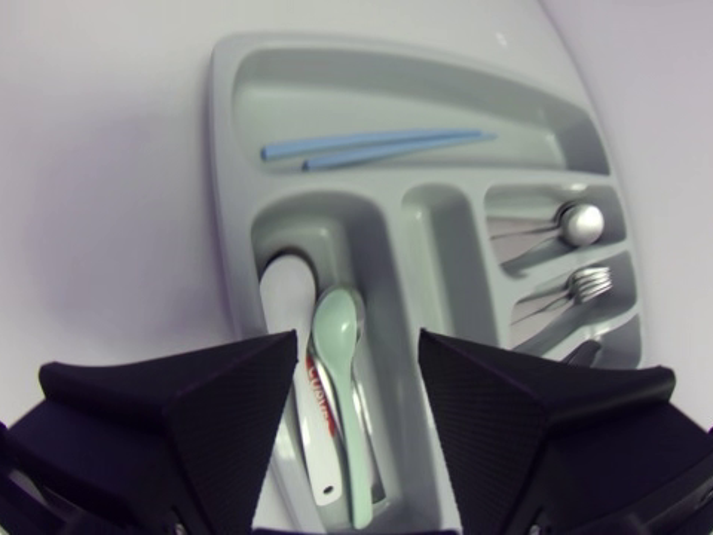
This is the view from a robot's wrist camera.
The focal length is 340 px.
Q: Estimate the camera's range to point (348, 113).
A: 189 millimetres
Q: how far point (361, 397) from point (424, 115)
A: 188 millimetres
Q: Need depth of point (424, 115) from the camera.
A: 218 millimetres
